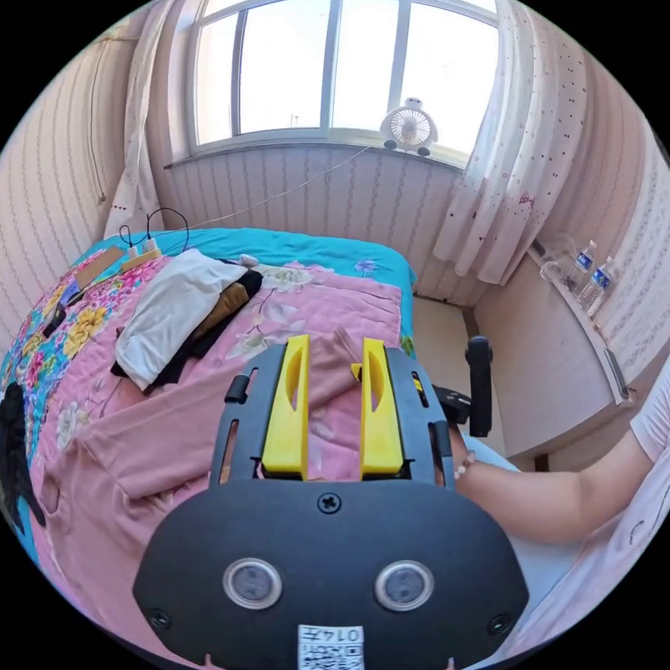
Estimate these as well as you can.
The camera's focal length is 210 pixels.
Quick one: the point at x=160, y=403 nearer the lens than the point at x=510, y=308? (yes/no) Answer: yes
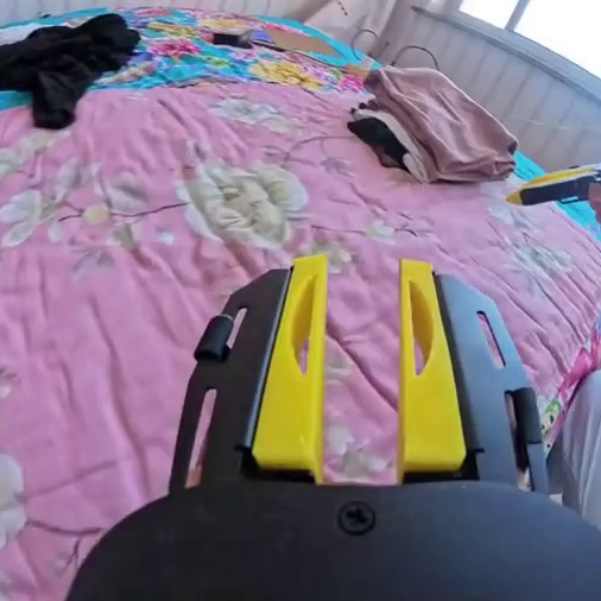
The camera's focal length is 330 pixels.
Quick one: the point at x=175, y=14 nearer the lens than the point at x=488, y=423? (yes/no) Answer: no
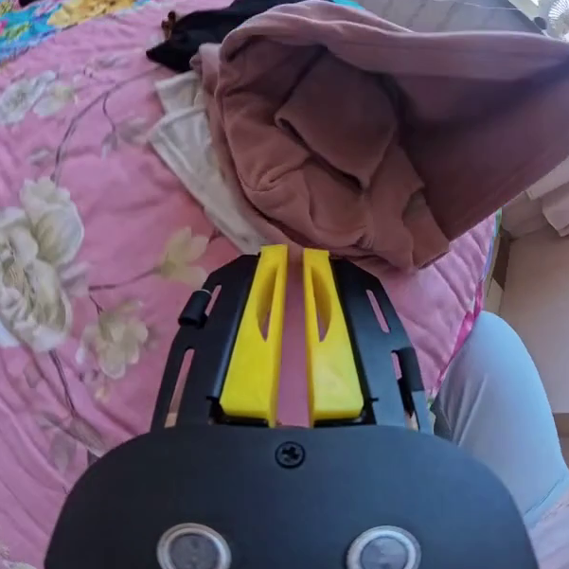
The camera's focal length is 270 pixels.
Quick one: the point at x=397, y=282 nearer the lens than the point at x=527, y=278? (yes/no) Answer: yes
